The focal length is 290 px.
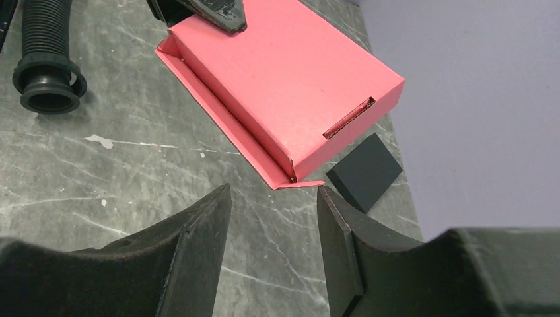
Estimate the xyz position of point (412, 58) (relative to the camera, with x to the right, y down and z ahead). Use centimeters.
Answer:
(29.6, -22.9, 66.3)

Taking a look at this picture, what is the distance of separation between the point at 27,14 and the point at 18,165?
192 millimetres

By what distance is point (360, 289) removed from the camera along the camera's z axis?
0.220ft

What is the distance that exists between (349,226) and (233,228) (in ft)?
1.146

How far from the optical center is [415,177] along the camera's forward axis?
2.052 feet

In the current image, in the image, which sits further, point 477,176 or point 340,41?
point 477,176

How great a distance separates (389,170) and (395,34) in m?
0.368

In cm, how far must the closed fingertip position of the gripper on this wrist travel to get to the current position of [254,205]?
30.3

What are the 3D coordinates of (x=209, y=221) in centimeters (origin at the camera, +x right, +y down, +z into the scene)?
(-2.8, 2.3, 10.4)

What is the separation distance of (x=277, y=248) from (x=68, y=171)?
0.966ft

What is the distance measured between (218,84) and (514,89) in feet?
1.729

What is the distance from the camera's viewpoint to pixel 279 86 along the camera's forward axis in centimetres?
15.8

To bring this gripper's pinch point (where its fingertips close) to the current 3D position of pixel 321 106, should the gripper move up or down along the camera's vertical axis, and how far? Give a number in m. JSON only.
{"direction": "up", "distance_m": 0.045}

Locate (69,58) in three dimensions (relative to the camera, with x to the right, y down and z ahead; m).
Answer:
(-0.283, -0.129, 0.370)

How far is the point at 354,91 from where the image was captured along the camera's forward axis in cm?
15.3

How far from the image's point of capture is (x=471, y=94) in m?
0.537

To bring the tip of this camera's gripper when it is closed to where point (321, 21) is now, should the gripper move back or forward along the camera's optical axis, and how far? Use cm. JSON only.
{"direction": "forward", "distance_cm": 2.8}

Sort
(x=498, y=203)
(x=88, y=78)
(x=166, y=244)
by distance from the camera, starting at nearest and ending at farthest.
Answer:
(x=166, y=244), (x=88, y=78), (x=498, y=203)

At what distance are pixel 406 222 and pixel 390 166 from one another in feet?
0.392

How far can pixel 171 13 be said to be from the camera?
0.222m

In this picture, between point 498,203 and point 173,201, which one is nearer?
point 173,201

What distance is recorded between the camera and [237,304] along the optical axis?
0.379 meters

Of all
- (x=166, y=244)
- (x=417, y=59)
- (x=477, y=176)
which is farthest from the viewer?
(x=417, y=59)

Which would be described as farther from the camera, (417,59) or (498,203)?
(417,59)

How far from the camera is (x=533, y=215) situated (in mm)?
437

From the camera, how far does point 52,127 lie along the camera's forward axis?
0.356m

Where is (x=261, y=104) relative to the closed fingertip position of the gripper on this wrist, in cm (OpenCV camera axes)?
(-0.7, -4.7, 0.5)
